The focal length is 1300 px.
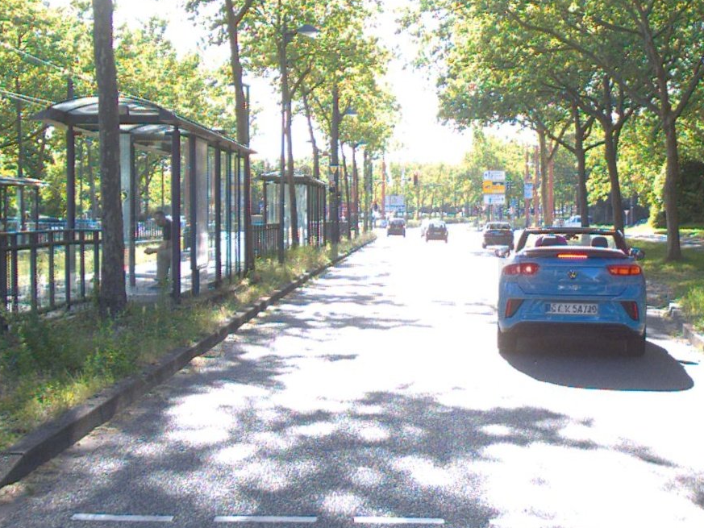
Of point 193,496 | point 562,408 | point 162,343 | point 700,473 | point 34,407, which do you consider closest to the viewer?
point 193,496

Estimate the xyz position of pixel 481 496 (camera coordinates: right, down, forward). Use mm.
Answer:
(728, 1241, 7295)

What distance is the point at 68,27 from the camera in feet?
176

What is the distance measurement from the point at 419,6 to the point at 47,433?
35595 mm

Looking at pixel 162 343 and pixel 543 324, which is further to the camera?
pixel 543 324

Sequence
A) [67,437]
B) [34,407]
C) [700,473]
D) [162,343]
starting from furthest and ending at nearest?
1. [162,343]
2. [34,407]
3. [67,437]
4. [700,473]

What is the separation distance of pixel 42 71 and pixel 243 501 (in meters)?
50.1

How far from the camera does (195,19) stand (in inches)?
1529

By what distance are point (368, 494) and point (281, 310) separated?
1395 centimetres

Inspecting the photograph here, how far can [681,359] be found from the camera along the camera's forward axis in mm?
14703

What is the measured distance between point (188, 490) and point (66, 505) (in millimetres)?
765

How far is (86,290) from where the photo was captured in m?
16.1

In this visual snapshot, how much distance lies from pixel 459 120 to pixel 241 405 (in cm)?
6773

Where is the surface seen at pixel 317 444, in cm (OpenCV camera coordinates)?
(-23, 116, 891)

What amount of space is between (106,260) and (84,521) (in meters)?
8.54

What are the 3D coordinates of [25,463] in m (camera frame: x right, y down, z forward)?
(-1.89, 1.11, 7.73)

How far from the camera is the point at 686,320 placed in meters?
18.7

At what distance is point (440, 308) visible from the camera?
22731 millimetres

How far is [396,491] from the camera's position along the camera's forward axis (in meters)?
7.45

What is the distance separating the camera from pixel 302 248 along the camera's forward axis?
3542cm

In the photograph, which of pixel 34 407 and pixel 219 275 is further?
pixel 219 275

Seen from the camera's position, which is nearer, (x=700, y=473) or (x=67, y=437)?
(x=700, y=473)

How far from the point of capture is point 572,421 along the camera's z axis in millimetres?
10061
